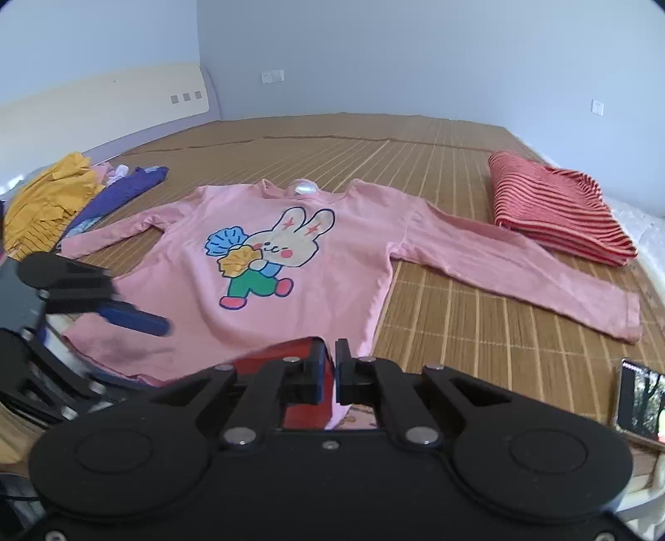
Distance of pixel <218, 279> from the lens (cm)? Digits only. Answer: 30.5
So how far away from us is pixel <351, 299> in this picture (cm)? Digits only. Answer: 26.7
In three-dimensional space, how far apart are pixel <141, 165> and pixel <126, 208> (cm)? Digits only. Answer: 51.4
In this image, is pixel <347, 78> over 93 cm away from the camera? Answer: yes
